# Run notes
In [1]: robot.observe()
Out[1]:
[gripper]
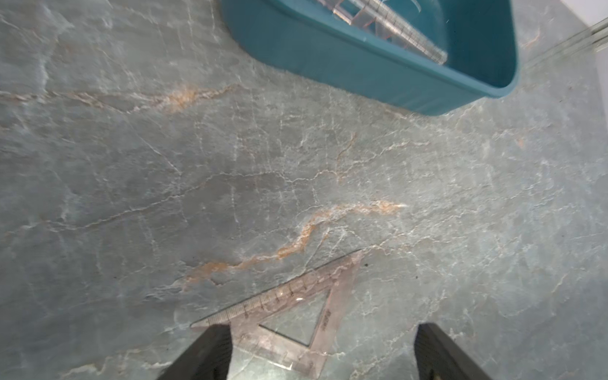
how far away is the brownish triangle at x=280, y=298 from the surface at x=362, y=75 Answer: about 6.0 inches
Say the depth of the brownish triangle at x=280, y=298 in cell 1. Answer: about 6.3 inches
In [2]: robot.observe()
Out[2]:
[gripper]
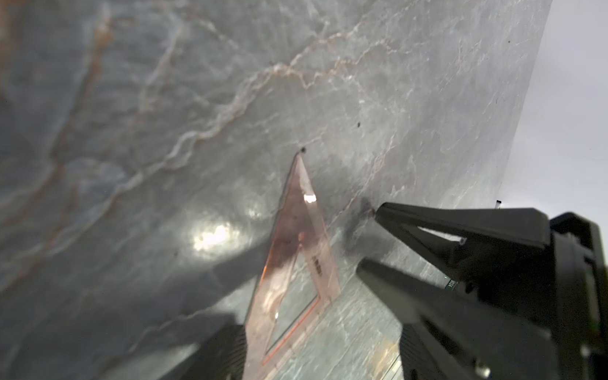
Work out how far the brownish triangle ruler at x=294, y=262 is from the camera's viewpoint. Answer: about 4.3 inches
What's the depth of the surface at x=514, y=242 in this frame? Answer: about 4.1 inches
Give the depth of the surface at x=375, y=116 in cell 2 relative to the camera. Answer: about 4.9 inches
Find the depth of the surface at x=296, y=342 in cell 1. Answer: about 6.2 inches
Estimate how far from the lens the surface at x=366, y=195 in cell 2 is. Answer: about 5.4 inches
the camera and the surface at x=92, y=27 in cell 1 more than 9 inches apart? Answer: no
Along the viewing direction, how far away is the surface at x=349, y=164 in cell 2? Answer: about 4.7 inches
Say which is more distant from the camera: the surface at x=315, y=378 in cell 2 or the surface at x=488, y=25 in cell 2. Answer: the surface at x=488, y=25 in cell 2
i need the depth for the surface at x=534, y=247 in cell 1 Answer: about 10.9 inches
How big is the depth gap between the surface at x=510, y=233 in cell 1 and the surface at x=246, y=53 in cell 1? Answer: about 3.3 inches
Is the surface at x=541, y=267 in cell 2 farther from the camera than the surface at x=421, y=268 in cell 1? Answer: no
